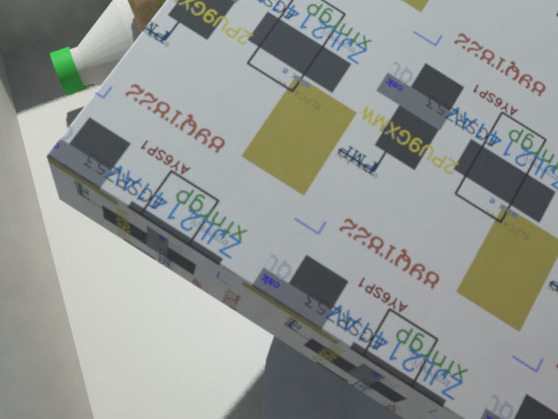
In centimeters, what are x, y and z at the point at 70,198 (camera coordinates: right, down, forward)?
(-8.9, -0.5, 37.8)

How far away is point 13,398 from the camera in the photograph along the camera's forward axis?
0.33 meters

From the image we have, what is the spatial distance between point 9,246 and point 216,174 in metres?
0.14

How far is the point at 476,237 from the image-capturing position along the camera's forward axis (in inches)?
13.93

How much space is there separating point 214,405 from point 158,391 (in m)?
0.03

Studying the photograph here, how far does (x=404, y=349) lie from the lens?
1.102 feet

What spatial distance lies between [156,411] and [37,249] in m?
0.12

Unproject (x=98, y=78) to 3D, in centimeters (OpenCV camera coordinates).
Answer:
(-11.9, -8.6, 58.5)

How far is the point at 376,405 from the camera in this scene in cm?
44.7

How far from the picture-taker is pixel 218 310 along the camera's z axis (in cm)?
50.1

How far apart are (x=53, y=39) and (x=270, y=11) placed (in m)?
0.35

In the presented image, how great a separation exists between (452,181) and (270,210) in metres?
0.08

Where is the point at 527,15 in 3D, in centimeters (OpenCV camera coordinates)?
(10.9, -8.5, 38.8)

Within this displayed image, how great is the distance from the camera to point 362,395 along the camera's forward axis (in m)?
0.45

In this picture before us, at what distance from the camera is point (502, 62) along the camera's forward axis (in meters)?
0.38

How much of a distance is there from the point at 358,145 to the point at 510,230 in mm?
70

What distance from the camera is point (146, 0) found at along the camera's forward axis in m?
0.51

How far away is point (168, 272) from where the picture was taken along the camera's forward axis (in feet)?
1.71
